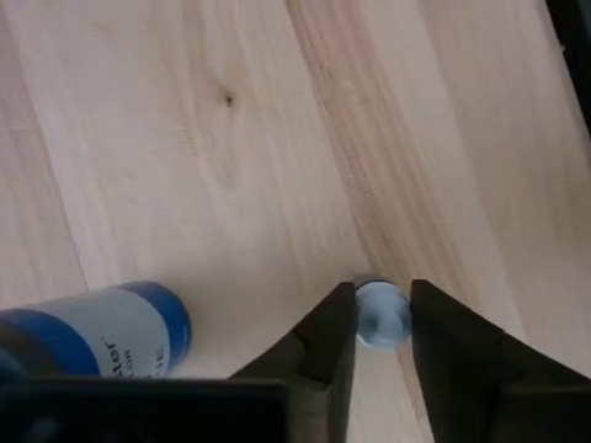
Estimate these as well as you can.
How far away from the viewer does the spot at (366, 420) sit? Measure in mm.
Close to 135 millimeters.

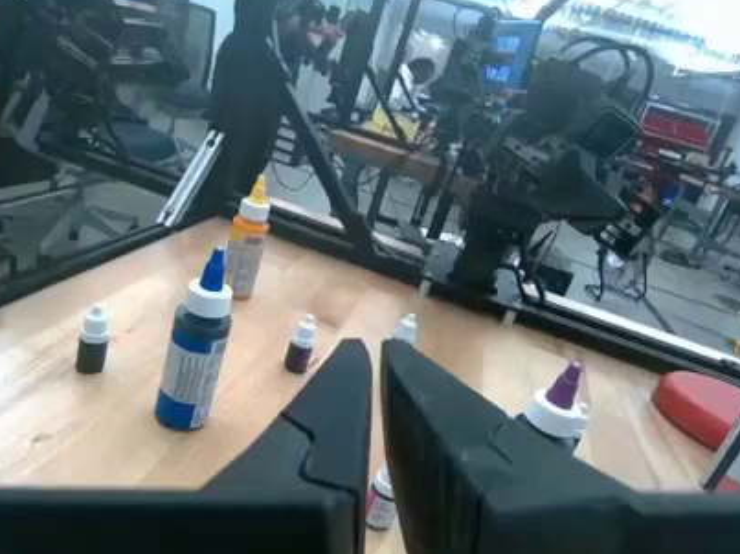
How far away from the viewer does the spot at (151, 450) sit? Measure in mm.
Close to 343 millimeters.

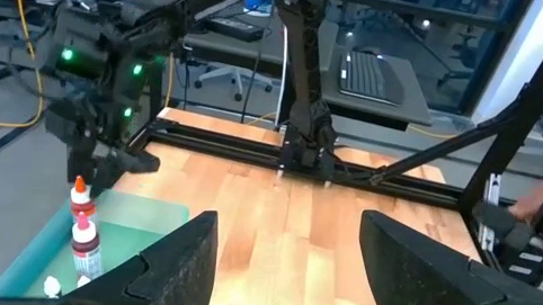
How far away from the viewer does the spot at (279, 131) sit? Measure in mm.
Close to 974 millimeters.

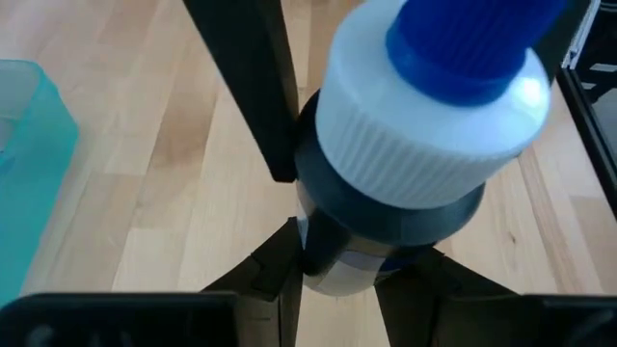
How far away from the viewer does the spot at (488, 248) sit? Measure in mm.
Close to 288 millimeters.

